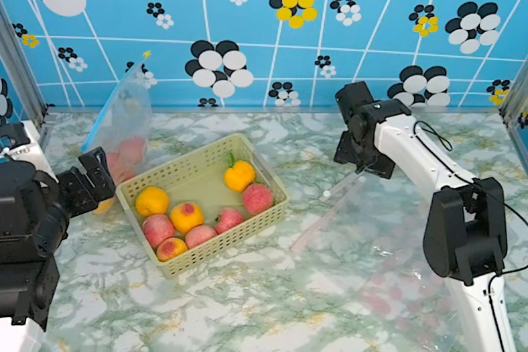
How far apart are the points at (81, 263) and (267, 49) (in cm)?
61.3
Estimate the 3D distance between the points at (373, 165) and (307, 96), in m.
0.341
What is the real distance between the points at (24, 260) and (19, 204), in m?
0.067
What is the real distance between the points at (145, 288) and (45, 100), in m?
0.592
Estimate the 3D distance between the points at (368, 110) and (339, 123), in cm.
39.4
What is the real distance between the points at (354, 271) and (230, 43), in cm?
56.4
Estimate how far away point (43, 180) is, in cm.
53.5
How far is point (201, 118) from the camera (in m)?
1.224
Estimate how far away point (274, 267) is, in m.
0.964
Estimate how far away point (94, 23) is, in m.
1.085
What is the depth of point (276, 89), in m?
1.232
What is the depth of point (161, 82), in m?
1.210
